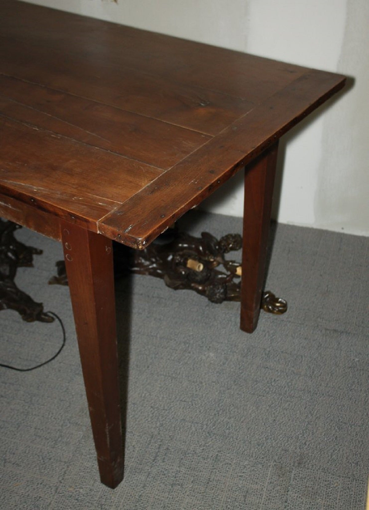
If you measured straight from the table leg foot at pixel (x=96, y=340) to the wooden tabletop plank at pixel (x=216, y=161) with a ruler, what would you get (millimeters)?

~518 mm

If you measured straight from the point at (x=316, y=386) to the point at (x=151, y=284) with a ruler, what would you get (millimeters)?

~747 mm

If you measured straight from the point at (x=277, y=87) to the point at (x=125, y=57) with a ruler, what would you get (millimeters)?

~497 mm

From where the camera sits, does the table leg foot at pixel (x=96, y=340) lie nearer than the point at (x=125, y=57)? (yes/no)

yes

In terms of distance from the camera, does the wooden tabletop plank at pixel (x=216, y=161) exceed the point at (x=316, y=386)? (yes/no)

no

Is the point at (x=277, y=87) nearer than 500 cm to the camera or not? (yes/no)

yes

